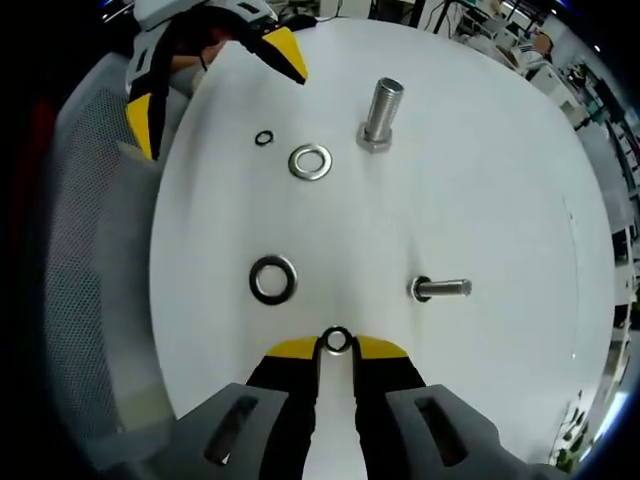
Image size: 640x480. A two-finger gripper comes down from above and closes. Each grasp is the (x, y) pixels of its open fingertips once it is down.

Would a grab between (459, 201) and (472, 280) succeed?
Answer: No

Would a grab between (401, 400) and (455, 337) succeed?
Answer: No

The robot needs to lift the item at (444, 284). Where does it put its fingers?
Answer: [[438, 268], [440, 307]]

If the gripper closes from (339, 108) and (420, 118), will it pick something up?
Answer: Yes

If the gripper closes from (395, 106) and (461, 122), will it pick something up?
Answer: No

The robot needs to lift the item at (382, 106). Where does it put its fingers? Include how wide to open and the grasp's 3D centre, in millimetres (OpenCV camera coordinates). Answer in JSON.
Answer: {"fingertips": [[355, 106], [407, 124]], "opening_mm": 41, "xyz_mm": [41, -99, 136]}

